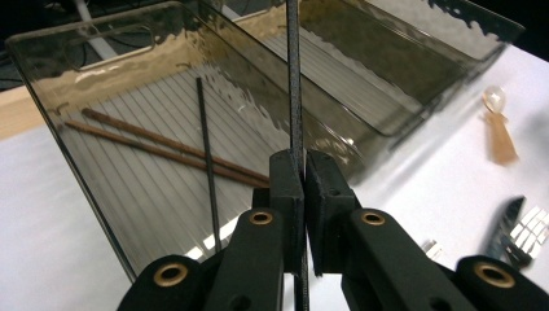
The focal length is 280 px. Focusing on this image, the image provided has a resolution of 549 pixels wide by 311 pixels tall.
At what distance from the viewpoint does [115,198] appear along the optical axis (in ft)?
0.761

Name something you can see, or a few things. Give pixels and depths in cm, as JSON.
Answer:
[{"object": "thin black chopstick", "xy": [294, 84], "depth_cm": 11.3}]

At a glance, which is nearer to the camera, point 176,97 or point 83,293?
point 83,293

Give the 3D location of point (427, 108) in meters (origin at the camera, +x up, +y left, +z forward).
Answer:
(0.041, -0.132, 0.241)

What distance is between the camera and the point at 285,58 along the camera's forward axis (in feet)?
1.240

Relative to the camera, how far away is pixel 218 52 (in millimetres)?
278

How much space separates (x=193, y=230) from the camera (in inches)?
8.85

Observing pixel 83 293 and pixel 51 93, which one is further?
pixel 51 93

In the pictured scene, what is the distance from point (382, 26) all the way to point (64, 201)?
0.373 metres

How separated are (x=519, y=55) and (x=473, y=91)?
170 millimetres

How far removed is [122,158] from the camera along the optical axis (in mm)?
255

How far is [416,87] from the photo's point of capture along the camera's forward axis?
34.2 cm

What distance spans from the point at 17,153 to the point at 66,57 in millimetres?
96

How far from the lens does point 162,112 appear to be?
295 mm

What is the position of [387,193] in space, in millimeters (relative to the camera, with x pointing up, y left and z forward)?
(-37, -109, 271)

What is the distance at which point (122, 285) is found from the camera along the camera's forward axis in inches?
7.76

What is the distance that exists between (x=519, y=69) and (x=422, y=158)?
302 millimetres

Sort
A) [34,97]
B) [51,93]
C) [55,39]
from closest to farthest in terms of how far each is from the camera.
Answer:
1. [34,97]
2. [55,39]
3. [51,93]
